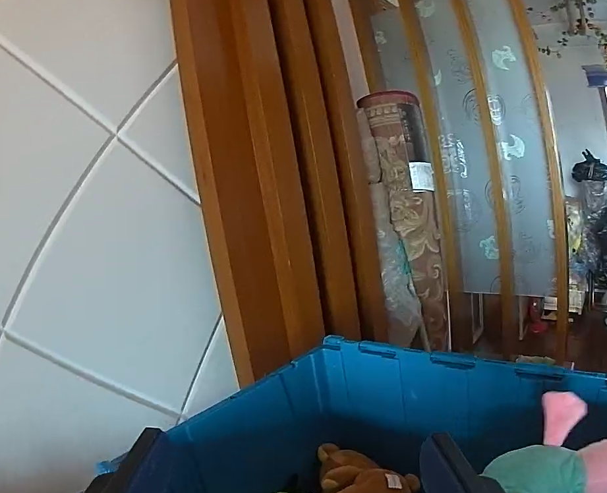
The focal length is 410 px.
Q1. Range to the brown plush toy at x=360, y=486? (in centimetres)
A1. around 42.5 centimetres

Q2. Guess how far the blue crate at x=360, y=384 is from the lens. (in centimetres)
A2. around 56.4 centimetres

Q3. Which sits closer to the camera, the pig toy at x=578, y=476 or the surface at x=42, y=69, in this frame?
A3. the pig toy at x=578, y=476

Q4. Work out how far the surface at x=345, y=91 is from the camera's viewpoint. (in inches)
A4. around 40.4 inches

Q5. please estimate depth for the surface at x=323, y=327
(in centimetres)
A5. around 90.2 centimetres

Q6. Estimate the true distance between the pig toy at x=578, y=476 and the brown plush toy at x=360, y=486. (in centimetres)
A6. around 28.0 centimetres

